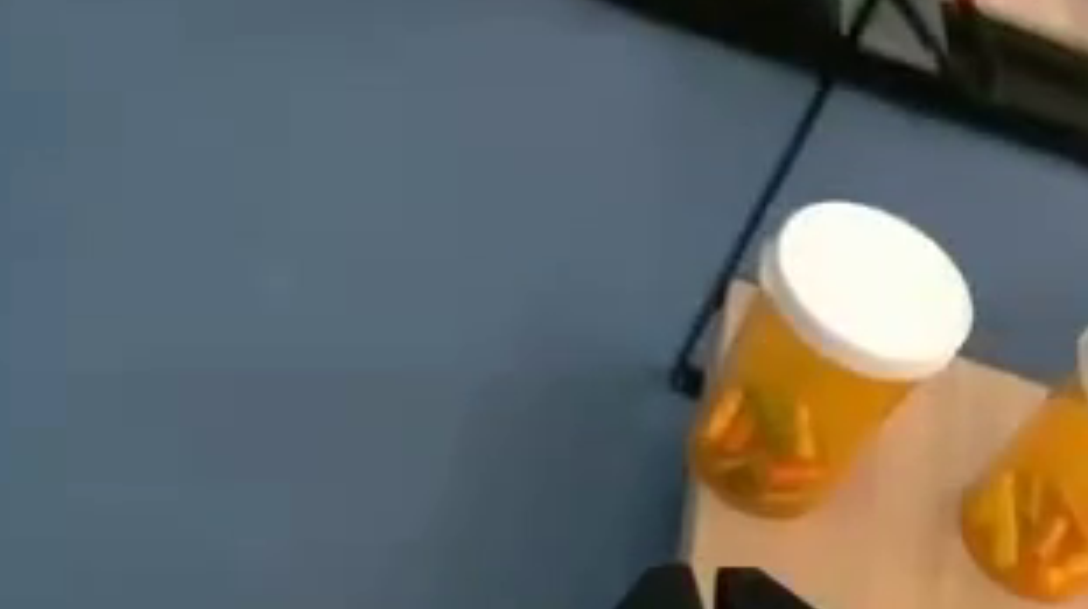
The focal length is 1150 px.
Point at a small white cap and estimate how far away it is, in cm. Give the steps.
Location: (862, 281)
Endpoints: (779, 231), (957, 350)
Size in pixels = √((957 - 779)² + (350 - 231)²) = 214 px
True size ≈ 4.4 cm
Depth = focal length · true size / size in pixels = 1150 · 4.4 / 214 = 23.6 cm
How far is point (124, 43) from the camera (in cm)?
37.1
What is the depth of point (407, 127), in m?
0.39
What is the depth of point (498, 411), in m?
0.33
